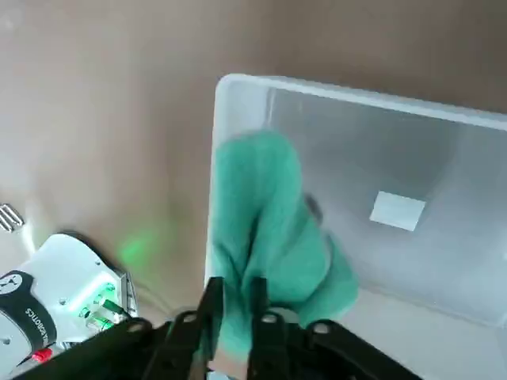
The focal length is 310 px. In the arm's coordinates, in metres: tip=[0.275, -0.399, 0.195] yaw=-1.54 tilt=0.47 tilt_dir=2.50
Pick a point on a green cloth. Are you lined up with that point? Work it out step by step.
Green cloth: pixel (269, 222)
Going straight down, the gripper lands at: (238, 293)
Offset right in the image ~ 0.010 m
Offset up in the image ~ 0.033 m
Image right, in the arm's axes = (cos(yaw), sin(yaw)) = (cos(-1.54), sin(-1.54)) = (0.031, -1.000)
Image up, in the arm's axes = (-sin(yaw), cos(yaw)) = (1.000, 0.031)
Move = offset right * image right + offset up * image up = 0.010 * (0.031, -1.000) + 0.033 * (1.000, 0.031) = (0.033, -0.009) m
New position = tip + move = (0.275, -0.399) + (0.033, -0.009) = (0.308, -0.408) m
Distance to move = sqrt(0.033**2 + (-0.009)**2) = 0.034 m
Lined up (within 0.02 m)? 0.034 >= 0.02, so no
